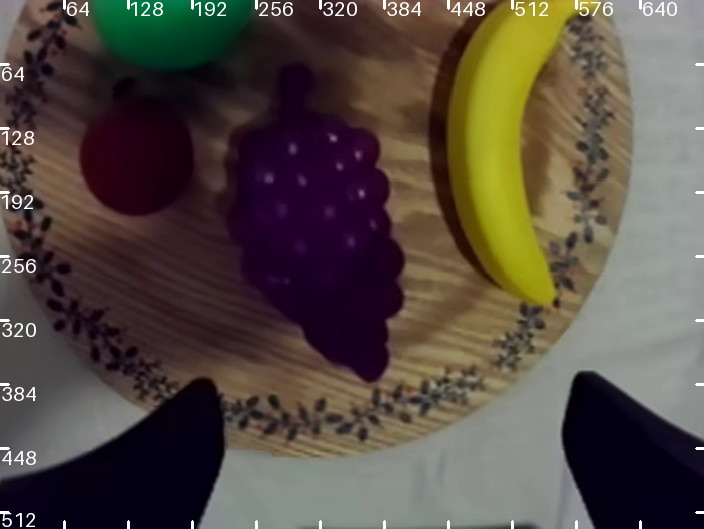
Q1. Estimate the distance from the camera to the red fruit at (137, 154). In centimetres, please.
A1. 19.9

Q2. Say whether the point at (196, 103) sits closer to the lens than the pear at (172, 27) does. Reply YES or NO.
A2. NO

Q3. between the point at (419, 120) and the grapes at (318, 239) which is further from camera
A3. point at (419, 120)

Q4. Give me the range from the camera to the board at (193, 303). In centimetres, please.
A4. 26.1

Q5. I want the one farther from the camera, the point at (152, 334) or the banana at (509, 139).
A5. point at (152, 334)

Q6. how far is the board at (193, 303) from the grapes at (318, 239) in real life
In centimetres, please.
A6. 8.8

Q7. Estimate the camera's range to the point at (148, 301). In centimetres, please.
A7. 25.5

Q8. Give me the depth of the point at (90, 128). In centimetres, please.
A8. 20.1

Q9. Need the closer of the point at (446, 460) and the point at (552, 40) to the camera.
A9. point at (552, 40)

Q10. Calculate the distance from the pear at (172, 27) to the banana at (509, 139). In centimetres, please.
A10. 14.5

